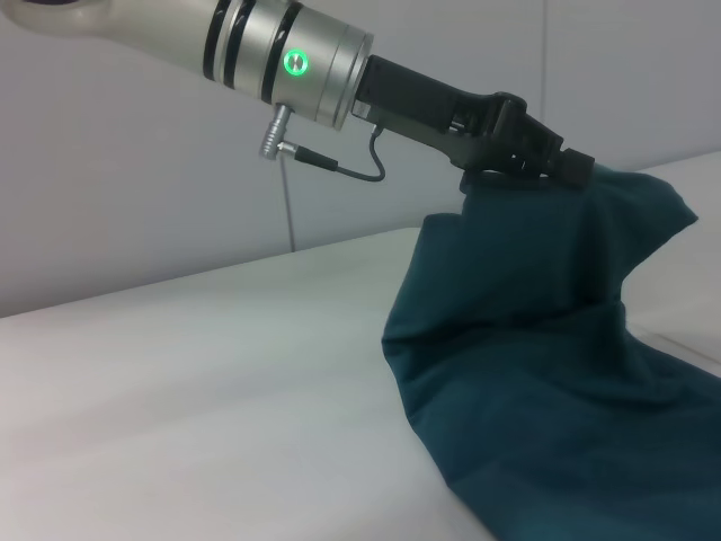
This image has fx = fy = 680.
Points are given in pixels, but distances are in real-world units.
Input: How much is the distance from the spot at pixel (108, 225) to the spot at pixel (643, 107)?
Output: 769mm
Input: What's the camera's distance to the spot at pixel (643, 107)?
Output: 1023mm
Input: How far does the spot at pixel (199, 523) lie from the point of view of this shot?
Output: 395mm
Input: By how much does the camera's distance to the spot at pixel (108, 225) exceed its distance to the spot at pixel (573, 352)?
Output: 229mm
